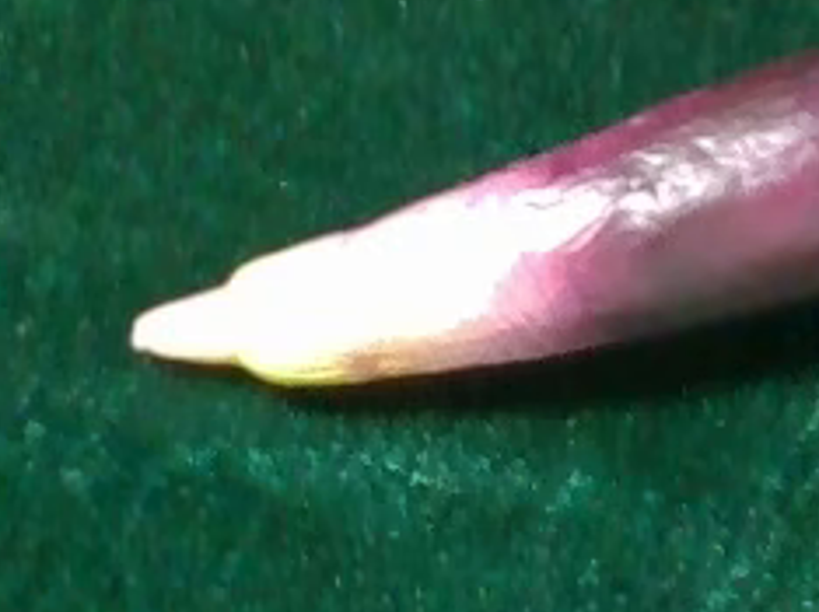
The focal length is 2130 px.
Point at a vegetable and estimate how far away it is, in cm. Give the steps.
Pixel: (768, 190)
Opposite edges: (553, 152), (620, 340)
Size in the image = √((620 − 553)² + (340 − 152)²) = 200 px
True size ≈ 3.8 cm
Distance from the camera = focal length × true size / size in the image = 2130 × 3.8 / 200 = 40.5 cm
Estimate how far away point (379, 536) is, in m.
0.429
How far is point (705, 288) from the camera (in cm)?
39.7
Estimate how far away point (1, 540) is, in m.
0.431
